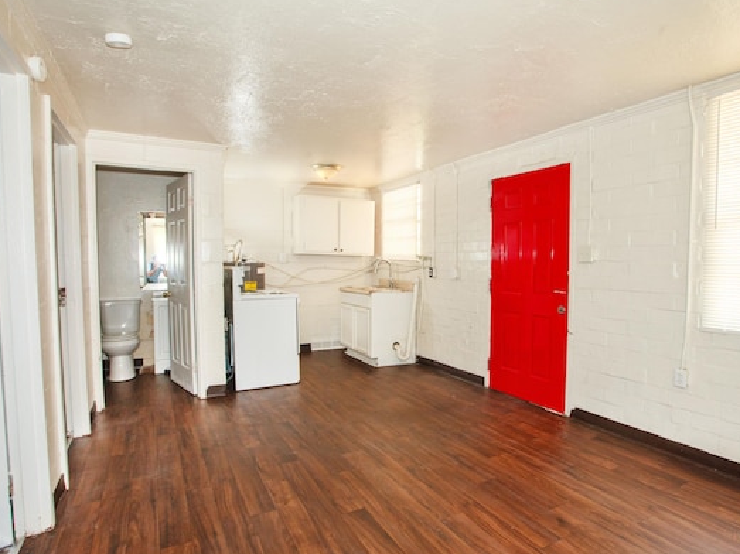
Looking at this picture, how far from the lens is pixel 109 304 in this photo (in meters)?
4.68

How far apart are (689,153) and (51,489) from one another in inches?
157

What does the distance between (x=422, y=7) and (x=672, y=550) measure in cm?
262

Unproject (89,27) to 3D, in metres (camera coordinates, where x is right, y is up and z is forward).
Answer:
(-1.30, 1.16, 2.17)

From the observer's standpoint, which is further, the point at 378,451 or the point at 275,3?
the point at 378,451

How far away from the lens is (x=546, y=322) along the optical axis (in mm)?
3728

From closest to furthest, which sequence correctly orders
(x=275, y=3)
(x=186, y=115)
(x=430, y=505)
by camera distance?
(x=275, y=3)
(x=430, y=505)
(x=186, y=115)

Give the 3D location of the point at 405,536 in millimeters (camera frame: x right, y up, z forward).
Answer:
(167, -1198, 2019)

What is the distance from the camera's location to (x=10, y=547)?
78.0 inches

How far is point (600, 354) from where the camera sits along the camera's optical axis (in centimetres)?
327

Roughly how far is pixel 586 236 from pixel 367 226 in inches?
133

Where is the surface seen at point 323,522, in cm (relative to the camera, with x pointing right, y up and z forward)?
(-22, -119, 215)

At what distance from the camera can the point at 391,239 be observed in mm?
6193

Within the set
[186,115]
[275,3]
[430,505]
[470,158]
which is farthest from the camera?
[470,158]

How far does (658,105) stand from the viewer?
9.32 ft

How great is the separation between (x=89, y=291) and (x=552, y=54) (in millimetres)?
3711

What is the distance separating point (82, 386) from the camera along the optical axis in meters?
3.23

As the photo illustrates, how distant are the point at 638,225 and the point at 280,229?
4418 mm

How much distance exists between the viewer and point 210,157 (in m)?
4.21

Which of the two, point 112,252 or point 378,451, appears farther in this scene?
point 112,252

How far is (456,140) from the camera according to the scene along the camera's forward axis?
155 inches

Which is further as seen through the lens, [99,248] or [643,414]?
[99,248]

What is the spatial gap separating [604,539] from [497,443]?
1.10 meters
